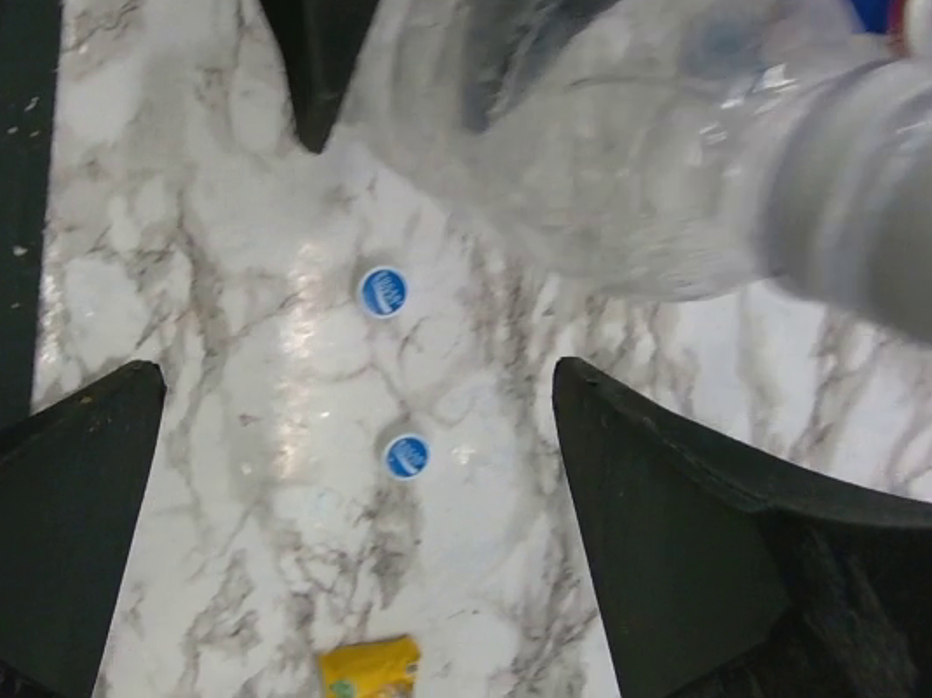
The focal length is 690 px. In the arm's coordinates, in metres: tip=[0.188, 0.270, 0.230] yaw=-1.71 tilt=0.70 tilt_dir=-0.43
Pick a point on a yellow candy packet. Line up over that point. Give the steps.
Yellow candy packet: pixel (364, 669)
Where the gripper would land: (272, 240)
Offset right in the image ~ 0.043 m
Offset up in the image ~ -0.258 m
Image right, in the arm's axes = (cos(yaw), sin(yaw)) = (cos(-1.71), sin(-1.71)) = (-0.139, -0.990)
Image up, in the arm's axes = (-sin(yaw), cos(yaw)) = (0.990, -0.139)
Move = offset right * image right + offset up * image up = 0.043 * (-0.139, -0.990) + (-0.258) * (0.990, -0.139) = (-0.261, -0.007) m
Goal = tip + move = (0.188, 0.270) + (-0.261, -0.007) = (-0.073, 0.263) m
Length of the move = sqrt((-0.261)**2 + (-0.007)**2) = 0.261 m
Lined up before moving (within 0.02 m)? 0.261 >= 0.02, so no
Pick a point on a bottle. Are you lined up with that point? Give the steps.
Bottle: pixel (605, 124)
Where the gripper would land: (272, 240)
Offset right in the image ~ 0.028 m
Offset up in the image ~ 0.051 m
Image right, in the arm's axes = (cos(yaw), sin(yaw)) = (cos(-1.71), sin(-1.71)) = (-0.139, -0.990)
Image up, in the arm's axes = (-sin(yaw), cos(yaw)) = (0.990, -0.139)
Move = offset right * image right + offset up * image up = 0.028 * (-0.139, -0.990) + 0.051 * (0.990, -0.139) = (0.047, -0.035) m
Goal = tip + move = (0.188, 0.270) + (0.047, -0.035) = (0.235, 0.235) m
Length of the move = sqrt(0.047**2 + (-0.035)**2) = 0.059 m
Lined up (within 0.02 m)? 0.059 >= 0.02, so no
